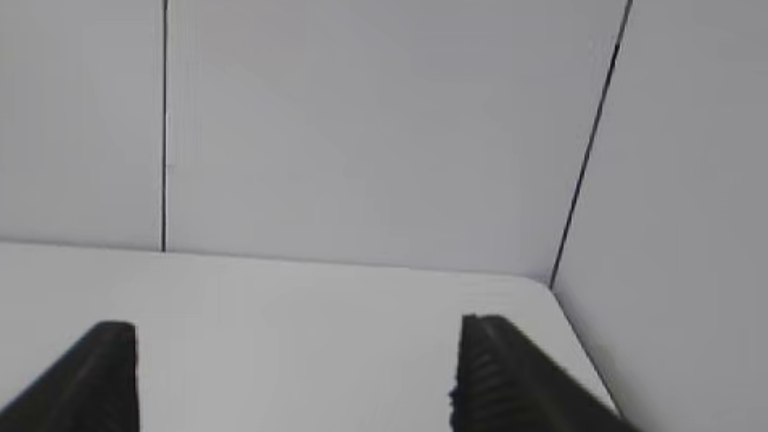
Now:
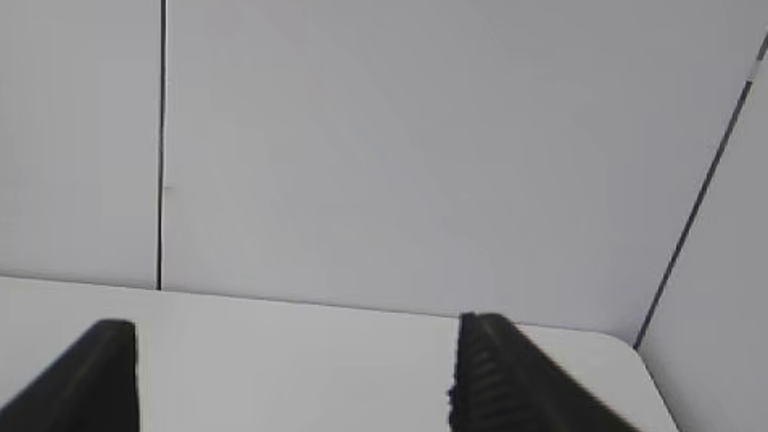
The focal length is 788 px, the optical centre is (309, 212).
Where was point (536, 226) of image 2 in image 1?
[463, 186]
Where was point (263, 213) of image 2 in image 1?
[246, 183]
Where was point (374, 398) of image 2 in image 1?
[339, 321]
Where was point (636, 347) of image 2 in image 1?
[551, 287]
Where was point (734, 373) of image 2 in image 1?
[615, 286]
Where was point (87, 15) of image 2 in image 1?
[106, 26]
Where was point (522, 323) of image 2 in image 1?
[458, 270]
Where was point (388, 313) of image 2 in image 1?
[350, 265]
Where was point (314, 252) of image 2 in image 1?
[288, 214]
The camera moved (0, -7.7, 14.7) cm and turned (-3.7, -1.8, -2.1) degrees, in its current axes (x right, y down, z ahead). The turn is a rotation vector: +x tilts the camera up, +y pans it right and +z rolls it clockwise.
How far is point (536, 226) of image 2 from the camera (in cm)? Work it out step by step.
Match in image 1: (463, 186)
Lens distortion: small
Without the rotation = (463, 186) rotated by (3.7, 1.8, 2.1) degrees = (491, 141)
Disparity in y = 141 − 226 = -85 px
Pixels from centre = 141 − 212 = -71 px
Depth = (focal length × move down − pixels from centre × move ahead) ÷ disparity = (788 × (-7.7) − (-71) × 14.7) ÷ (-85) = (-6067.6 − (-1043.7)) ÷ (-85) = -5023.9 ÷ (-85) = 59.1 cm
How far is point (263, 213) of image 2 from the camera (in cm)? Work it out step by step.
Match in image 1: (246, 183)
Lens distortion: small
Without the rotation = (246, 183) rotated by (3.7, 1.8, 2.1) degrees = (273, 130)
Disparity in y = 130 − 213 = -83 px
Pixels from centre = 130 − 212 = -82 px
Depth = (focal length × move down − pixels from centre × move ahead) ÷ disparity = (788 × (-7.7) − (-82) × 14.7) ÷ (-83) = (-6067.6 − (-1205.4)) ÷ (-83) = -4862.2 ÷ (-83) = 58.6 cm
